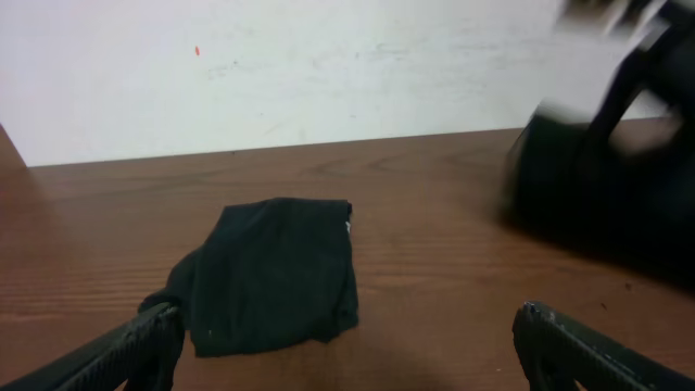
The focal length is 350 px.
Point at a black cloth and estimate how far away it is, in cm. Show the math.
Location: (262, 287)
Edge pixels: (166, 284), (352, 268)
Apparent size = sqrt((352 - 166)^2 + (284 - 268)^2) = 187 px
True size: about 17.0 cm
Distance from the camera = focal length * true size / apparent size = 350 * 17.0 / 187 = 31.8 cm
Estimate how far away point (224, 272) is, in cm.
30.2
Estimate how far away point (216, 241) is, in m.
0.335
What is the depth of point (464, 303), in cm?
30.0
